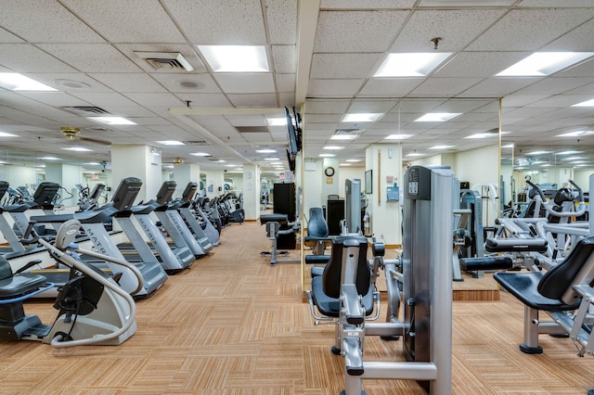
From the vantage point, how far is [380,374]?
1.97 m

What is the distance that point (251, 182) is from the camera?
44.1ft

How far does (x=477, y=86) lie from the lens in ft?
12.8

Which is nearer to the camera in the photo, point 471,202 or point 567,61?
point 567,61

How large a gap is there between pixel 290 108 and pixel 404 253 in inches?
120

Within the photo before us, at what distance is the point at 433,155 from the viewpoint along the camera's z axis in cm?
851

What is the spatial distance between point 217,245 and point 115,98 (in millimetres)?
4382

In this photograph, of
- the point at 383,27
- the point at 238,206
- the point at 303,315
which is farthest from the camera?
the point at 238,206

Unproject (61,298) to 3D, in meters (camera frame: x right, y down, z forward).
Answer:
(-2.13, 0.91, 2.82)

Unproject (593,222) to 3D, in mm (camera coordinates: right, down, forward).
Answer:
(2343, 202, 2461)

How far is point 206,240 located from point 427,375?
576cm

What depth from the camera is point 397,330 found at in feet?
8.28

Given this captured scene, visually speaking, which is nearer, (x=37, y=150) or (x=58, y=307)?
(x=58, y=307)

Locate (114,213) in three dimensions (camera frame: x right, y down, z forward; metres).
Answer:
(-2.31, 0.21, 3.94)

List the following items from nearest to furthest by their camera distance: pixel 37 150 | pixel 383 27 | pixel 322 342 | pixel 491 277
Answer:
1. pixel 383 27
2. pixel 322 342
3. pixel 491 277
4. pixel 37 150

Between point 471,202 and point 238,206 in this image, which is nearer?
point 471,202

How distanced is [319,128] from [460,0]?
13.2 feet

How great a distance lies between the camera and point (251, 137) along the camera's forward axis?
7.20m

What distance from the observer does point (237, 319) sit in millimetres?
3436

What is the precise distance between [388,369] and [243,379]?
1090 mm

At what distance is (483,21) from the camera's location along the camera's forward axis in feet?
7.82

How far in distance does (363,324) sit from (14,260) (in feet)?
18.8

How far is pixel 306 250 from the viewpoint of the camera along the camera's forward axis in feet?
21.5
